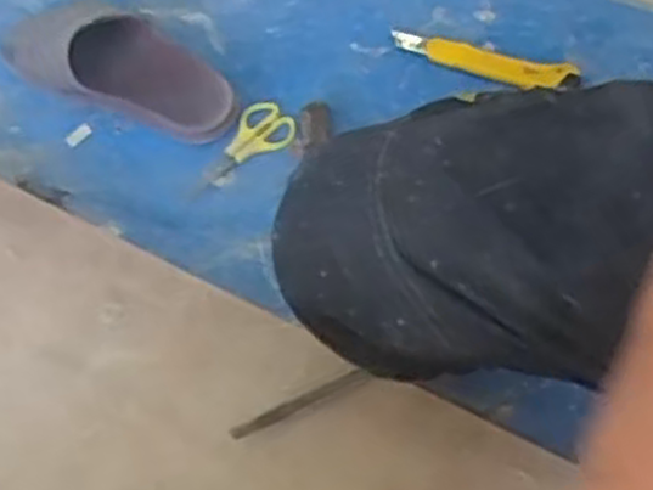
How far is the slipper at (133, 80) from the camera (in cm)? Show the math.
Edge pixels: (12, 28), (235, 113)
Actual size across the line of sight ≈ 22.5 cm
Apparent size = √((235 − 12)² + (113 − 28)²) = 239 px
Focal length ≈ 940 px
Depth = focal length × actual size / apparent size = 940 × 22.5 / 239 = 88.5 cm
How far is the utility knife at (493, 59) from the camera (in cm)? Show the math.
Edge pixels: (394, 42), (580, 80)
Actual size across the line of sight ≈ 18.2 cm
Apparent size = √((580 − 394)² + (80 − 42)²) = 190 px
Depth = focal length × actual size / apparent size = 940 × 18.2 / 190 = 90.0 cm
